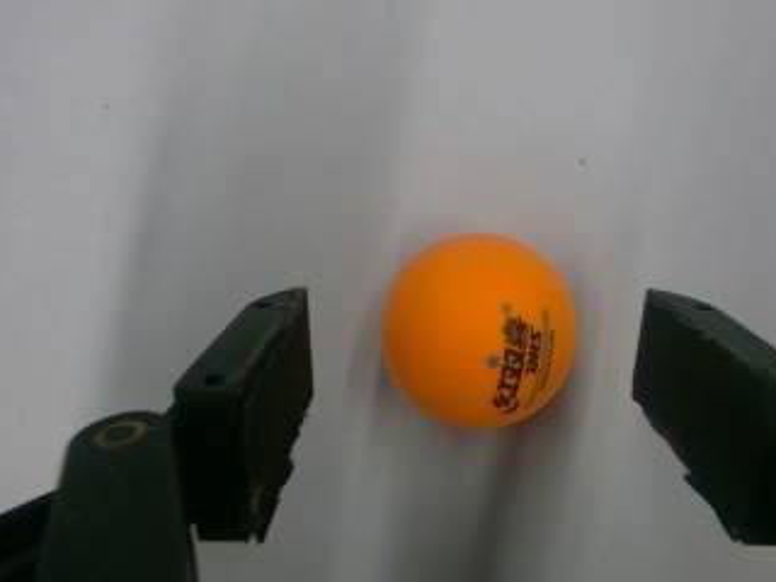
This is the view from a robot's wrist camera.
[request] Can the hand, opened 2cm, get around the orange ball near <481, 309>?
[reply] no
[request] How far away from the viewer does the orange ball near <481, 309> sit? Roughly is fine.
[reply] approximately 9cm
